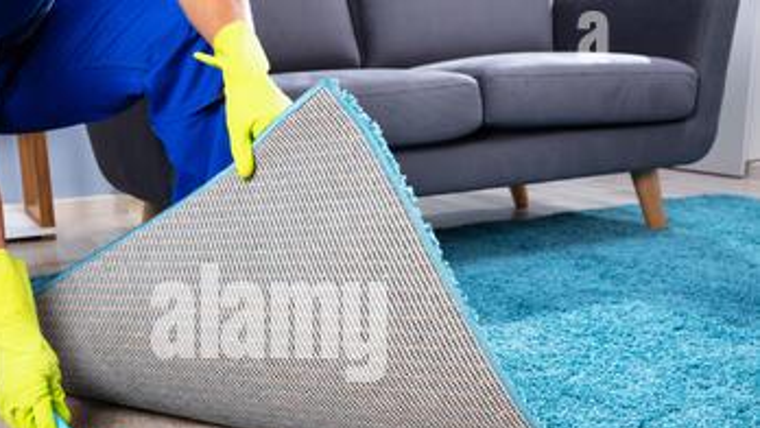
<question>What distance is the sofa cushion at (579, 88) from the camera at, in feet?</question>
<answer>9.7</answer>
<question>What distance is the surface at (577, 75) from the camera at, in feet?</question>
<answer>9.7</answer>
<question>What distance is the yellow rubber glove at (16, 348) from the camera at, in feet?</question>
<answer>6.3</answer>
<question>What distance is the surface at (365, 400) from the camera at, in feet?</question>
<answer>6.0</answer>
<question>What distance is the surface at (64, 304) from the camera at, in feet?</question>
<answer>6.7</answer>
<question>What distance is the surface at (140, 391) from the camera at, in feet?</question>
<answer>6.7</answer>
